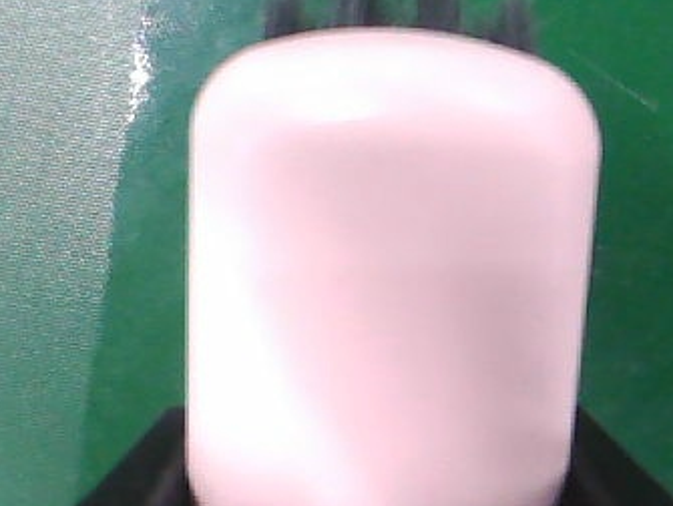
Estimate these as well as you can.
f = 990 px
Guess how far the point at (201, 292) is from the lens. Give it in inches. ~4.2 in
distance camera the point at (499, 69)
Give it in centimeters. ~9.7 cm
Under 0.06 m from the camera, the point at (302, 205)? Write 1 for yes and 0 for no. 0
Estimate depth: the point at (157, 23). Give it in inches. ~10.0 in
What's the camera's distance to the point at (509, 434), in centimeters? ~10.4 cm
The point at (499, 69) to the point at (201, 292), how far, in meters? ~0.039 m
